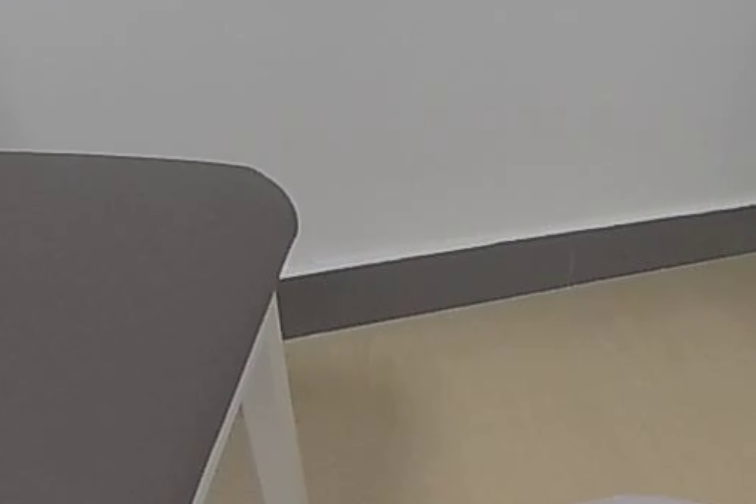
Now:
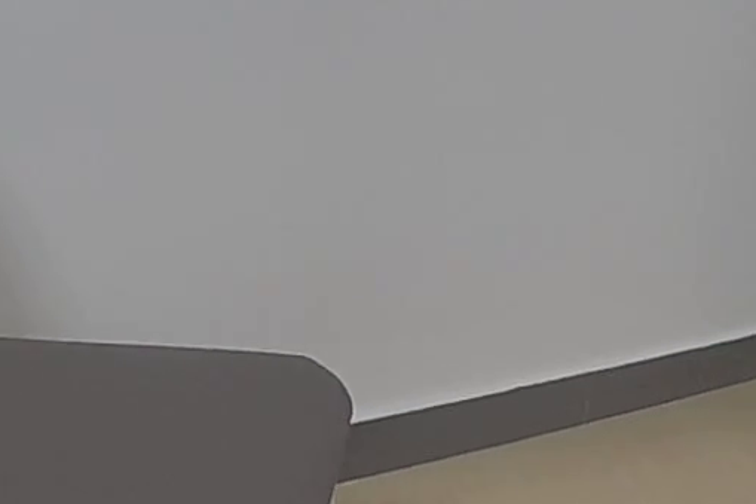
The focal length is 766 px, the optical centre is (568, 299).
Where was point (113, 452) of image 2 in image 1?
[15, 256]
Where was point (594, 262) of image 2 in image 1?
[585, 110]
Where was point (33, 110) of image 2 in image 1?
out of view
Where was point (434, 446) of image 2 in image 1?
[404, 299]
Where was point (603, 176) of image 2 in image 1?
[600, 15]
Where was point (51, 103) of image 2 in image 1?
out of view
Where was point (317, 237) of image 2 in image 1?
[284, 61]
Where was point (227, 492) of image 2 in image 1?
[137, 300]
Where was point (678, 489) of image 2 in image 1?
[658, 358]
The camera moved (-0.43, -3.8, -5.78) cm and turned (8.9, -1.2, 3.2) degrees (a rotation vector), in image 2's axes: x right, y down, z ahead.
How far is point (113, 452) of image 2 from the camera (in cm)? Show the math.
In image 1: (15, 256)
Lens distortion: too large to triangulate
Estimated depth ≈ 35.5 cm
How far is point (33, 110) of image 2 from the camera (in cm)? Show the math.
In image 1: out of view, so can't triangulate
Estimated depth ≈ 60.4 cm
